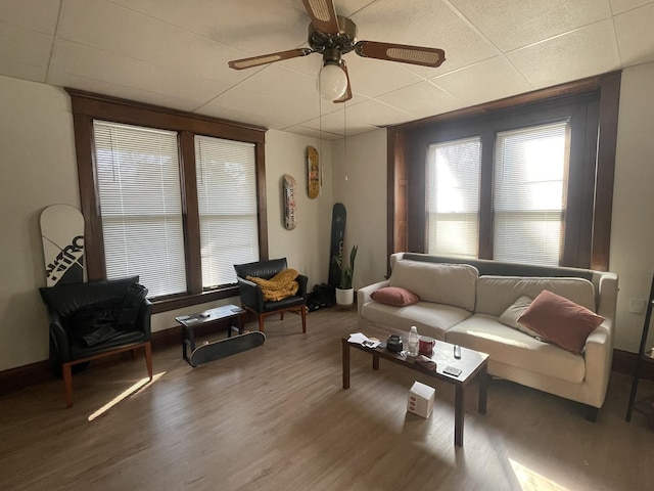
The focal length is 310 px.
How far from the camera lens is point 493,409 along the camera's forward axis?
2.16 metres

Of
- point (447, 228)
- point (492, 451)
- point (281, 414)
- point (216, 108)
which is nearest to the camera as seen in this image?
point (492, 451)

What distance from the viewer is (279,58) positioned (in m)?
1.70

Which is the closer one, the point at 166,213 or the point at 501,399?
the point at 501,399

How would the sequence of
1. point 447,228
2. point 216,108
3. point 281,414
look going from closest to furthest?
point 281,414 → point 216,108 → point 447,228

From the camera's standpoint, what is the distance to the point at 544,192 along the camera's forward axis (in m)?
3.13

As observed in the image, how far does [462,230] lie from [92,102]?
160 inches

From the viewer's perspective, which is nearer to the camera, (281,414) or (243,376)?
(281,414)

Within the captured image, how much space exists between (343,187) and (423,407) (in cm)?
335

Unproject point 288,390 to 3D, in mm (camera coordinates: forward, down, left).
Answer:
(2422, 1147, 304)

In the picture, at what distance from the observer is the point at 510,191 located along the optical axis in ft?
11.0

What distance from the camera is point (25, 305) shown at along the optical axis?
8.41 feet

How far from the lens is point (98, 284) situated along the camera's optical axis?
278 centimetres

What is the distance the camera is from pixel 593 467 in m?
1.65

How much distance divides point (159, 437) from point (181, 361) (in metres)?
1.06

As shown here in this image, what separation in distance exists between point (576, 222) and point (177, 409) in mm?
3848

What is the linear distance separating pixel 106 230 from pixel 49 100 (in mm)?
1166

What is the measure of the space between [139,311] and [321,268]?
106 inches

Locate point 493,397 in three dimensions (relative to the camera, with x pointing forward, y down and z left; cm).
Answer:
(230, 114, -125)

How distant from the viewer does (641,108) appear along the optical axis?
242cm

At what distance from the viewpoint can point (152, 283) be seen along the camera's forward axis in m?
3.29

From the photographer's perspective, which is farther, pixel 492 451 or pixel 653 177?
pixel 653 177

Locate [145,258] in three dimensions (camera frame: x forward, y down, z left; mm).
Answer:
(3223, 135, 1914)
